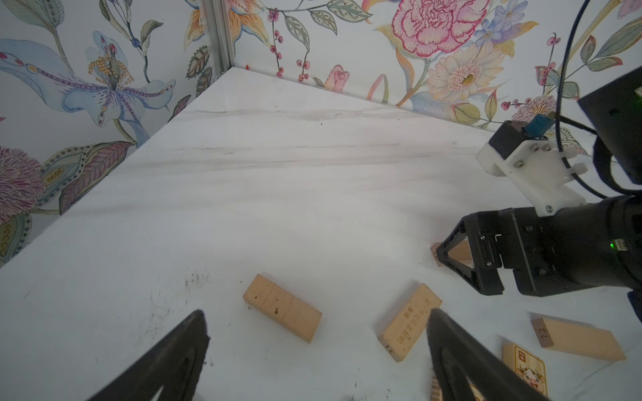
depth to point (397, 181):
14.2 inches
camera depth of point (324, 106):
18.6 inches
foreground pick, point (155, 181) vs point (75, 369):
Point (75, 369)
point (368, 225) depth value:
11.9 inches
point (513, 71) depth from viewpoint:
18.2 inches
